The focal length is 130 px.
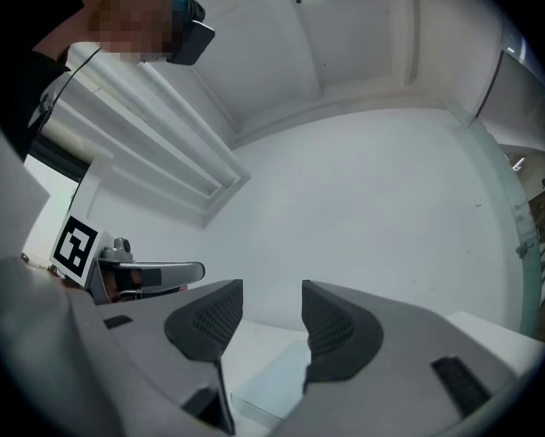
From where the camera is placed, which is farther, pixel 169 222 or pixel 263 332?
pixel 169 222

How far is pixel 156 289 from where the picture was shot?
0.114 m

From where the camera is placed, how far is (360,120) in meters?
0.940

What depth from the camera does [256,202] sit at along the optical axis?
112.5 cm

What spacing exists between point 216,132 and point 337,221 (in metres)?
1.906

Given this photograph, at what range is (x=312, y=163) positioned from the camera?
1.012m

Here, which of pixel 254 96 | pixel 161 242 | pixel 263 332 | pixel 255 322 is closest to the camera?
pixel 263 332

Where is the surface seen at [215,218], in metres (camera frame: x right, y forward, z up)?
(-0.563, 1.283, 0.004)

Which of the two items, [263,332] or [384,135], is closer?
[263,332]

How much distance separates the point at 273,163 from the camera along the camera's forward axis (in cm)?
118.4

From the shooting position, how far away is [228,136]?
1.836m

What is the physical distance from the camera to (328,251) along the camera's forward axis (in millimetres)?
766

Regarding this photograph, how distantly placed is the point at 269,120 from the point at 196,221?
167.2 centimetres

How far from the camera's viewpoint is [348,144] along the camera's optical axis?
3.034 ft

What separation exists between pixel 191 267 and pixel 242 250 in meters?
0.901

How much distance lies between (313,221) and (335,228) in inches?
5.87

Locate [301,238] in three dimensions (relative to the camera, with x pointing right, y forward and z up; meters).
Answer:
(0.188, 0.864, -0.130)

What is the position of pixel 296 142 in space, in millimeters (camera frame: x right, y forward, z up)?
(232, 1157, 712)

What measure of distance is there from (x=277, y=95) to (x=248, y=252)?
2.165 metres

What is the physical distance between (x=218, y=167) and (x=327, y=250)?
42.94 inches

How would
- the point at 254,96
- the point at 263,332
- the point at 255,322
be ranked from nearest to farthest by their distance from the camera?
1. the point at 263,332
2. the point at 255,322
3. the point at 254,96

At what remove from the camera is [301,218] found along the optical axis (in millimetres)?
910
